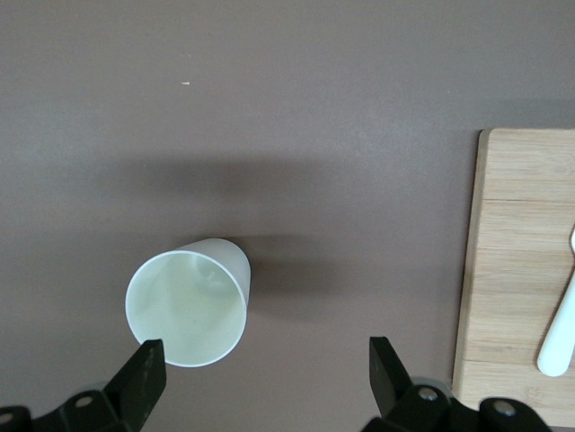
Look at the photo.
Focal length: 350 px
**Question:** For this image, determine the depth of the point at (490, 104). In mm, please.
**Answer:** 259 millimetres

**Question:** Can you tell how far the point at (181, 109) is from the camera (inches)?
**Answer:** 10.7 inches

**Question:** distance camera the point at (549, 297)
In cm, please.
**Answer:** 26.4 centimetres

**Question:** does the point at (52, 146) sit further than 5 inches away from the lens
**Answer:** yes

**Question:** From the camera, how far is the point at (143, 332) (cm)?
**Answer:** 21.6 centimetres

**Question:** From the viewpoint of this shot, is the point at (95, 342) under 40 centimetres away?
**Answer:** yes

